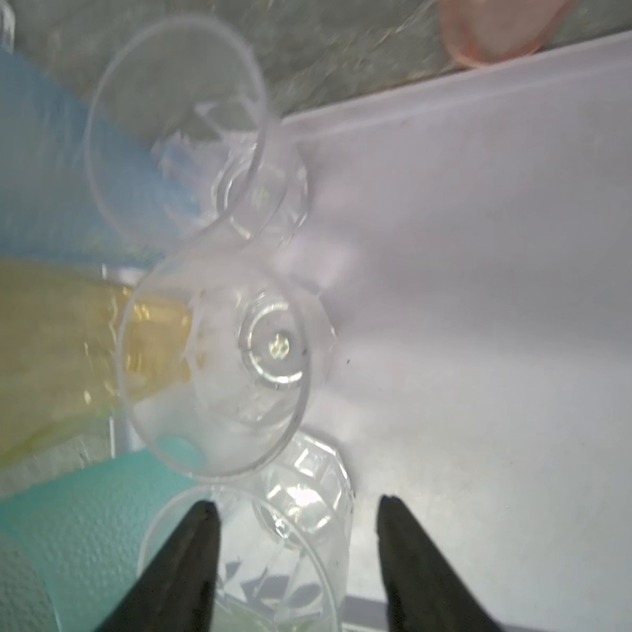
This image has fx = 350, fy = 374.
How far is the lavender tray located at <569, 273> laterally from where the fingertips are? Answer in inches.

5.3 right

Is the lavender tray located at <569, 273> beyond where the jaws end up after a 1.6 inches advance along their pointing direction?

Yes

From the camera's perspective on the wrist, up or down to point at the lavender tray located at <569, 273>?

up

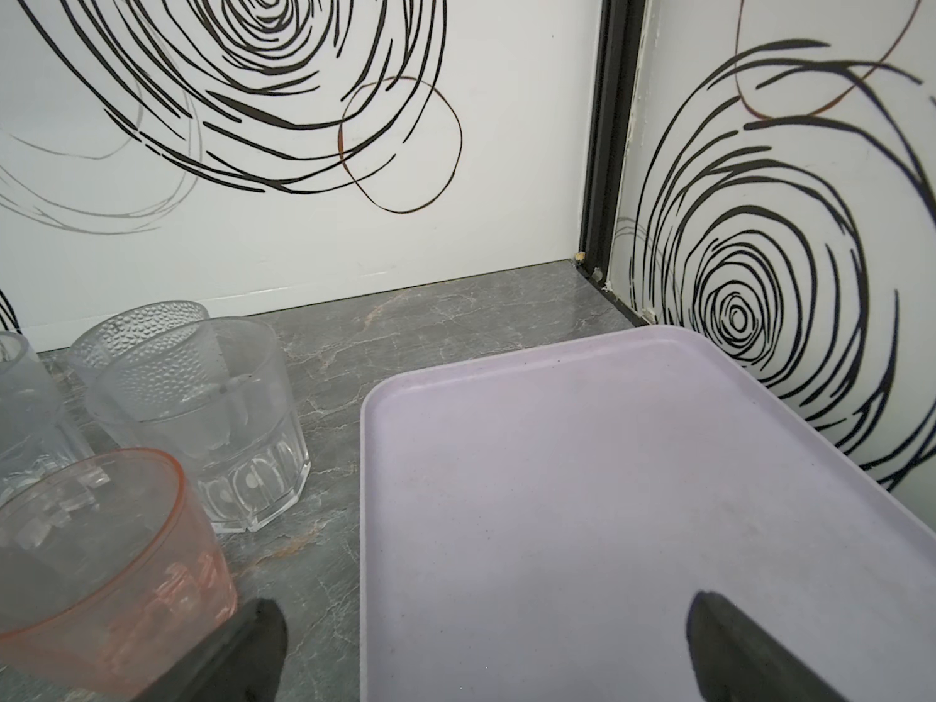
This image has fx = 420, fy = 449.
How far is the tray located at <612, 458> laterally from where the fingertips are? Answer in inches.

3.3 right

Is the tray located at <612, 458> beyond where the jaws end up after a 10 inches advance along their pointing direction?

No

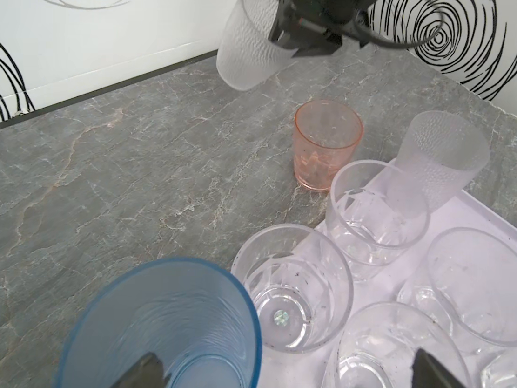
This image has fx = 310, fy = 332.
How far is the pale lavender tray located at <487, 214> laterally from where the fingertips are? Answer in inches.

9.4 right

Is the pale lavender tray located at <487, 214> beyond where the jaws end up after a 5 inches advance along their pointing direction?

Yes

